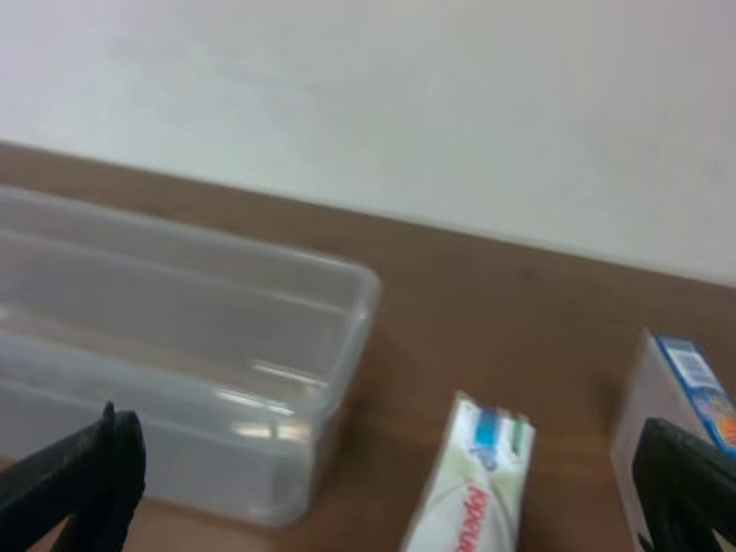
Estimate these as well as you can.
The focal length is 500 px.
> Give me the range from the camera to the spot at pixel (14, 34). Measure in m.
0.586
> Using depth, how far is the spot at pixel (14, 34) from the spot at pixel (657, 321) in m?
0.783
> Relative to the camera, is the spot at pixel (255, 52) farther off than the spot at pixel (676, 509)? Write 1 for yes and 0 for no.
1
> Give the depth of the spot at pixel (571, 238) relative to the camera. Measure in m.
0.603
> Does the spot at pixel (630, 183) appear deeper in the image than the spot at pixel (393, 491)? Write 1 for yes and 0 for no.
1
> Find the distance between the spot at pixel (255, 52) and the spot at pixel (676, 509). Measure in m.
0.583
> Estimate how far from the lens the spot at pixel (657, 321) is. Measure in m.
0.499
